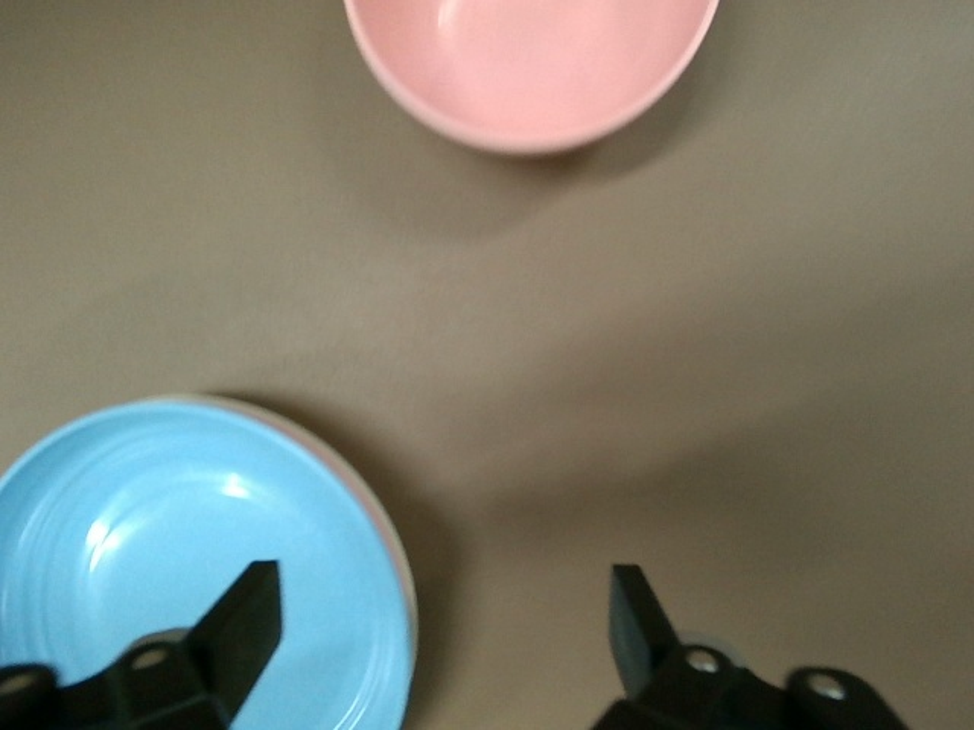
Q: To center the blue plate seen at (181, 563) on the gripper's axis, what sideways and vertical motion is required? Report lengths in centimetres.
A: left 13, down 4
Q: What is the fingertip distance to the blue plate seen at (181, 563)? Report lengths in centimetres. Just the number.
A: 17
